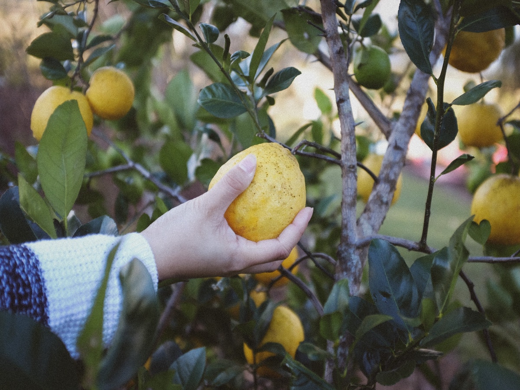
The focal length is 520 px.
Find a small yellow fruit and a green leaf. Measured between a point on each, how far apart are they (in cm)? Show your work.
Small yellow fruit: at (266, 193), depth ≈ 46.5 cm
Green leaf: at (62, 156), depth ≈ 46.2 cm
Offset across the image ≈ 18.5 cm
Depth offset = 46.5 − 46.2 = 0.3 cm
Straight-line distance = √(offset across the image² + depth offset²) = √(18.5² + 0.3²) = 18.5 cm
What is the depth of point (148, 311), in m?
0.319
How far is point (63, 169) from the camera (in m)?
0.462
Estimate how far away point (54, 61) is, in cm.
64.3
